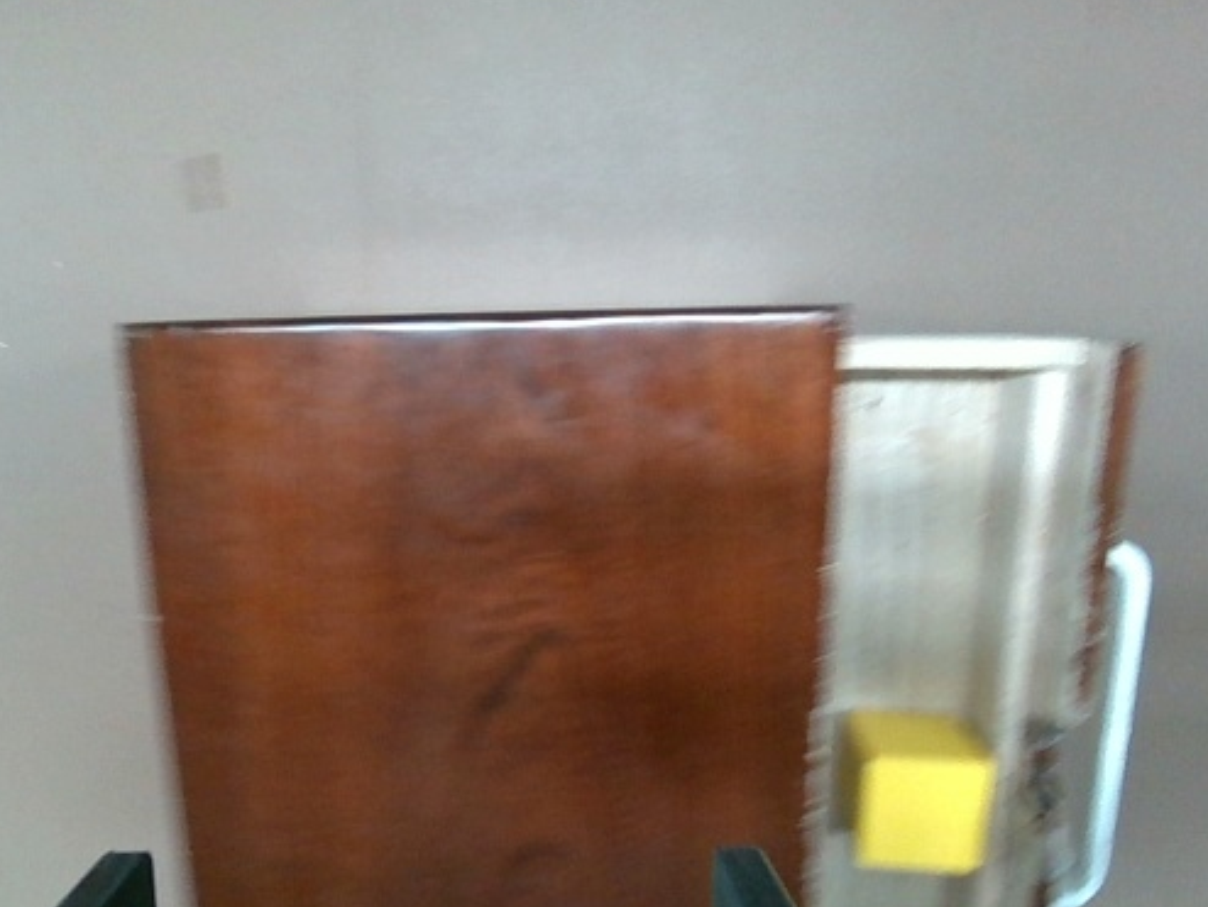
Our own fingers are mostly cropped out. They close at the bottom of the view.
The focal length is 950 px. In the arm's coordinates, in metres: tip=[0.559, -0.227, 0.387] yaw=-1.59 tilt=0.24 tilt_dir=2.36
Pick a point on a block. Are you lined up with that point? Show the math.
Block: pixel (915, 766)
Going straight down, the gripper lands at: (552, 568)
Offset right in the image: about 0.147 m
Offset up in the image: about -0.100 m
Image right, in the arm's axes = (cos(yaw), sin(yaw)) = (cos(-1.59), sin(-1.59)) = (-0.019, -1.000)
Image up, in the arm's axes = (-sin(yaw), cos(yaw)) = (1.000, -0.019)
Move = offset right * image right + offset up * image up = 0.147 * (-0.019, -1.000) + (-0.100) * (1.000, -0.019) = (-0.103, -0.145) m
Target = tip + move = (0.559, -0.227) + (-0.103, -0.145) = (0.456, -0.372) m
Length of the move = sqrt((-0.103)^2 + (-0.145)^2) = 0.178 m
Lined up (within 0.02 m)? 0.178 >= 0.02, so no
